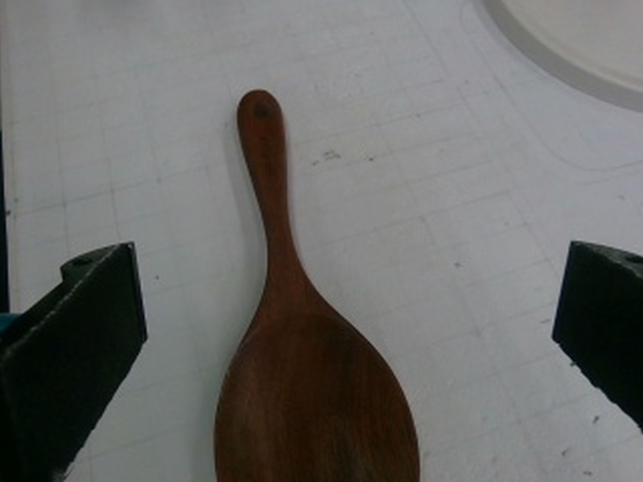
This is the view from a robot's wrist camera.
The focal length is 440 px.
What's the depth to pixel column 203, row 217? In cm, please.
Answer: 20.8 centimeters
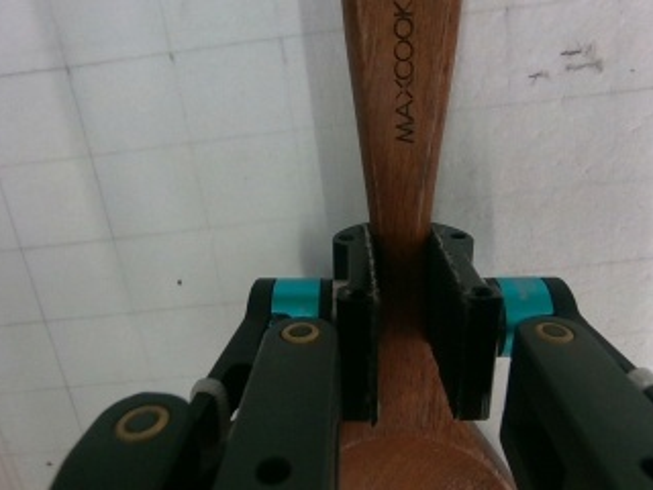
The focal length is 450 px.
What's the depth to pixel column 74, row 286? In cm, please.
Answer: 11.5 centimeters
